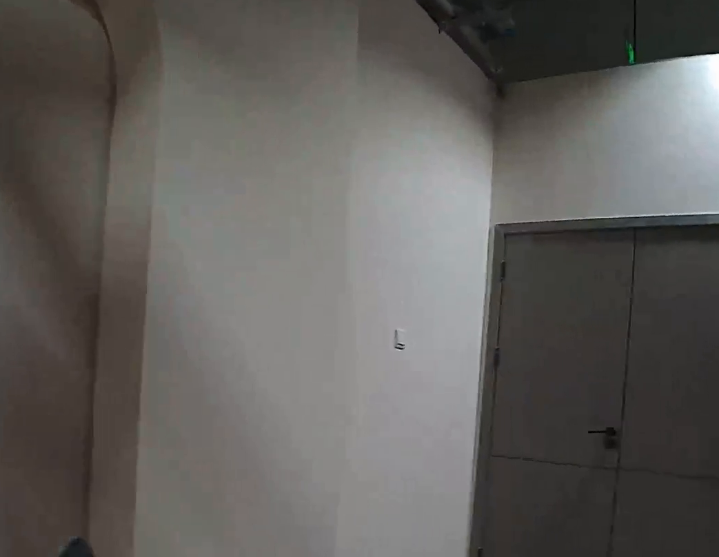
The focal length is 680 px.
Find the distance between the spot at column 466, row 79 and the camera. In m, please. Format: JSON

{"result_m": 3.92}

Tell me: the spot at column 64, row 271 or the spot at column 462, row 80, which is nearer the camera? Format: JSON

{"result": "spot at column 64, row 271"}

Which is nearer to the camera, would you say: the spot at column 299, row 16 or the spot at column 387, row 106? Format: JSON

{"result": "spot at column 299, row 16"}

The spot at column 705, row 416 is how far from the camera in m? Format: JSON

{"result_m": 3.37}

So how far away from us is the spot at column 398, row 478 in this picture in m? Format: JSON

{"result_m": 3.06}

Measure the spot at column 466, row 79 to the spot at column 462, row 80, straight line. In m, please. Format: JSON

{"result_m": 0.05}

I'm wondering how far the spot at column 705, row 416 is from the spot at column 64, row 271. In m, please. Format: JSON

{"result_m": 3.15}

